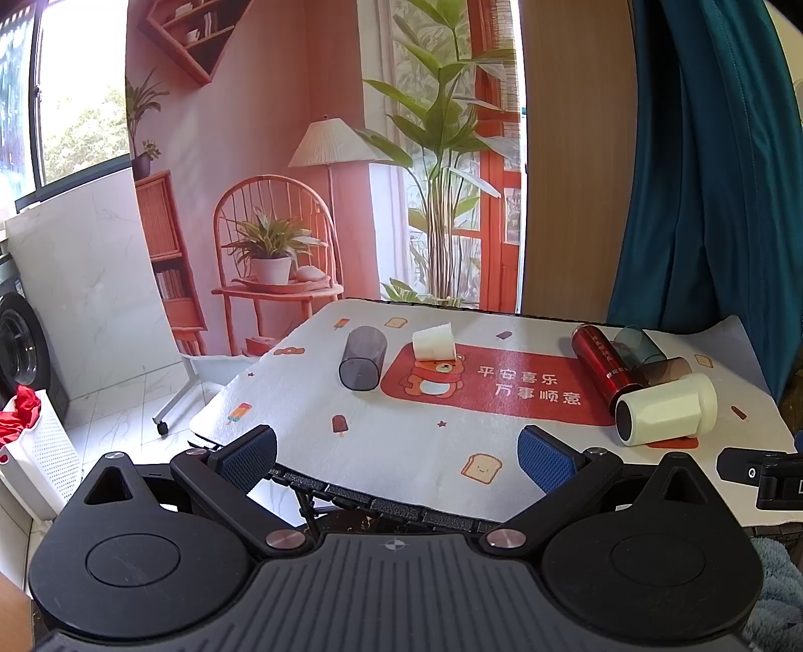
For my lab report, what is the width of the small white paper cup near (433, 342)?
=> 68 millimeters.
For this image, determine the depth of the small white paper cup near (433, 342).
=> 614 millimeters.
